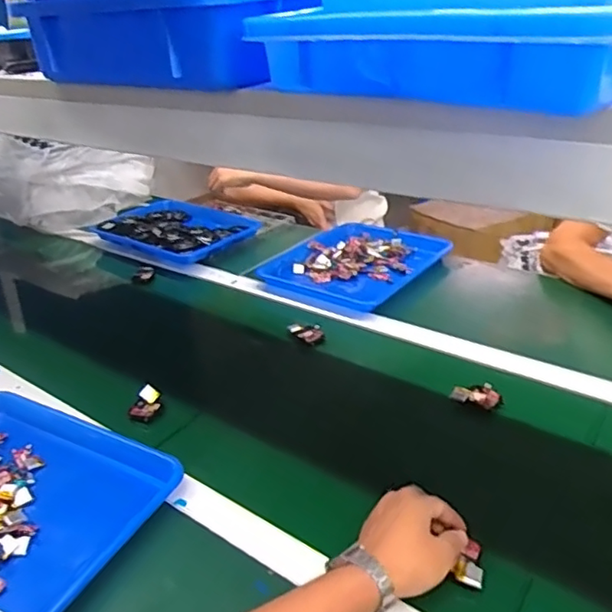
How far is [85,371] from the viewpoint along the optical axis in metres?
1.608

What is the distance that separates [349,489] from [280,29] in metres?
0.541

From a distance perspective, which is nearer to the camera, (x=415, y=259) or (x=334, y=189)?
(x=415, y=259)

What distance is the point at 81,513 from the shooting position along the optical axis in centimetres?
59.6

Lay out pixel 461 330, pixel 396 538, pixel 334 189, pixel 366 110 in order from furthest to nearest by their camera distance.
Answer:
pixel 334 189 > pixel 461 330 > pixel 396 538 > pixel 366 110

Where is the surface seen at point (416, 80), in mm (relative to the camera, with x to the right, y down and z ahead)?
(55, -115, 312)

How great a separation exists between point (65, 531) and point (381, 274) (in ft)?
2.217

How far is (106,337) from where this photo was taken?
1.608 m

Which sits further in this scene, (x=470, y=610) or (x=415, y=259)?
(x=415, y=259)

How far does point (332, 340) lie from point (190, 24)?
57.6 centimetres

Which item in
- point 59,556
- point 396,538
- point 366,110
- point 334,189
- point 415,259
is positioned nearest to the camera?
point 366,110

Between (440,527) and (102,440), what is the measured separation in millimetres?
384

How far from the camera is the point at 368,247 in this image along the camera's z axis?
3.685ft

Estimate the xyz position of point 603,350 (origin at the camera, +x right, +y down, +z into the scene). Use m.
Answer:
(0.441, 0.067, 0.943)

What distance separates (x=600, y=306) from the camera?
0.982 meters

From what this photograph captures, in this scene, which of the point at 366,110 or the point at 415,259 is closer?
the point at 366,110

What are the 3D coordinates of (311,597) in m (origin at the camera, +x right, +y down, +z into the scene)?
(0.003, 0.220, 0.445)

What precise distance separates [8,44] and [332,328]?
0.553m

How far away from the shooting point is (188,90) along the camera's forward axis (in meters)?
0.410

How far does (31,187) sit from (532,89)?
1230mm

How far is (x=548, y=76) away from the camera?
0.891 ft

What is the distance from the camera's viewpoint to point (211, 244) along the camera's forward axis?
1154mm

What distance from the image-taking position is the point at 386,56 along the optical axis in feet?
0.998
